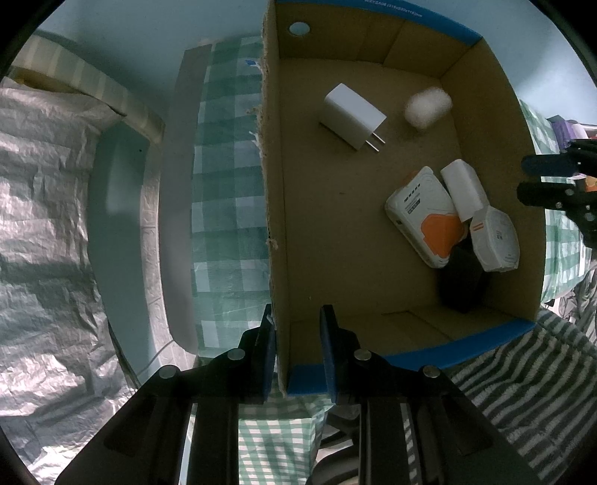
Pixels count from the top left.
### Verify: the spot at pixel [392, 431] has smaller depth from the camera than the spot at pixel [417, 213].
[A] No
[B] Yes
[B]

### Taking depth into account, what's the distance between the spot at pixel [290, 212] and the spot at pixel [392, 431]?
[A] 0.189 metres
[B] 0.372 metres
[A]

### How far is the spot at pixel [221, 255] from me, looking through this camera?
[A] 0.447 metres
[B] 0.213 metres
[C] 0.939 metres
[B]

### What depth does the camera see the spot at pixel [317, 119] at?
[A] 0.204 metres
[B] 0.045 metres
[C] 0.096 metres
[A]

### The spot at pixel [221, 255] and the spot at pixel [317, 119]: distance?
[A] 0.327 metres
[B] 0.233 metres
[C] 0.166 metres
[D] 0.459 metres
[C]

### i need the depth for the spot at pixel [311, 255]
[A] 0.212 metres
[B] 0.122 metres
[A]

